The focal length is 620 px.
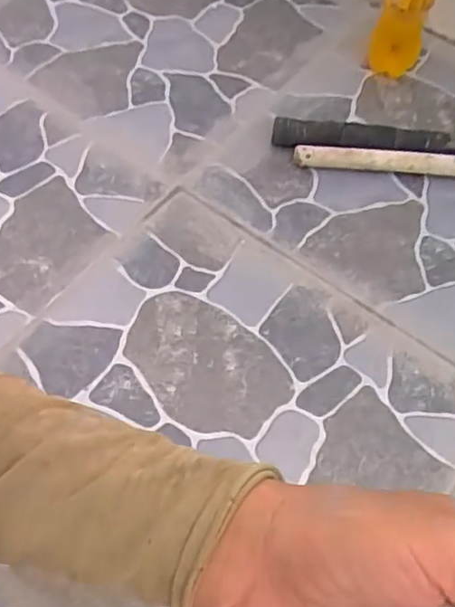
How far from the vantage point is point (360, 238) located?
0.682 meters

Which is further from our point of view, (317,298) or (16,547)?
(317,298)

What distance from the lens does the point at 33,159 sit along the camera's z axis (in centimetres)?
70.8

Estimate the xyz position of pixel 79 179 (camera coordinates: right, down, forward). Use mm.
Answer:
(-162, -134, 696)

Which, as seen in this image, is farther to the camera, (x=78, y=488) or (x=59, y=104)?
(x=59, y=104)

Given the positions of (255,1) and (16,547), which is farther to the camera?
(255,1)

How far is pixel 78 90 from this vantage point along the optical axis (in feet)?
2.428

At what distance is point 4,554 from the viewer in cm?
26.2

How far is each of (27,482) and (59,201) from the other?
47.4cm

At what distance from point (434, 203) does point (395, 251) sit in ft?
0.265

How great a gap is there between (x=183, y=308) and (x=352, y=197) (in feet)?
0.763

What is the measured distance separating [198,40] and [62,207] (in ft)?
0.987

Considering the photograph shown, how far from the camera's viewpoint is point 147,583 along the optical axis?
0.747 feet

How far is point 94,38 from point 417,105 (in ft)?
1.331

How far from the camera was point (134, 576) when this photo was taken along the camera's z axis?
230 mm

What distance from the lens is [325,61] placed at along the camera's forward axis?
804 millimetres

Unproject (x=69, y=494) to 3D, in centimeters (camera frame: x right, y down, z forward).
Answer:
(-6.4, 7.7, 24.4)

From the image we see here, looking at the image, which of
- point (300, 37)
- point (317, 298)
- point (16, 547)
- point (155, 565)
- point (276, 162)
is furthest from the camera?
point (300, 37)

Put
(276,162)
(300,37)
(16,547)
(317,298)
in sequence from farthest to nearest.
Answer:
1. (300,37)
2. (276,162)
3. (317,298)
4. (16,547)

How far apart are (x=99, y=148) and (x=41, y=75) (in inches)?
5.40

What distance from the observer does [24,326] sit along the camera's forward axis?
59.8 centimetres

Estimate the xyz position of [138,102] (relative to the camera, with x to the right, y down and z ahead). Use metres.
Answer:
(-0.104, -0.232, 0.756)

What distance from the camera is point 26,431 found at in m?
0.264
